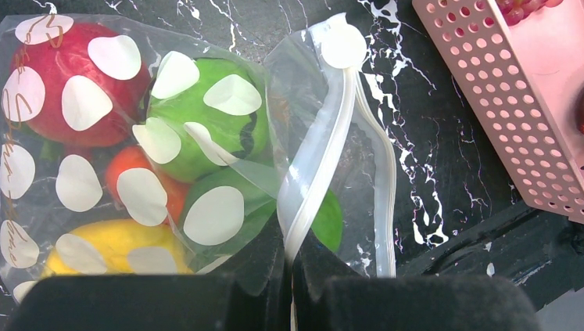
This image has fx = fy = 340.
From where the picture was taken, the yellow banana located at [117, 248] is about 18 centimeters away.
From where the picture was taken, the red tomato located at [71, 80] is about 17 centimeters away.
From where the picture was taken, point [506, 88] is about 29 centimeters away.
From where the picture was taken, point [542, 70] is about 37 centimeters away.
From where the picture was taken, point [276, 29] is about 28 centimeters away.
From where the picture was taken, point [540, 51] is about 37 centimeters away.
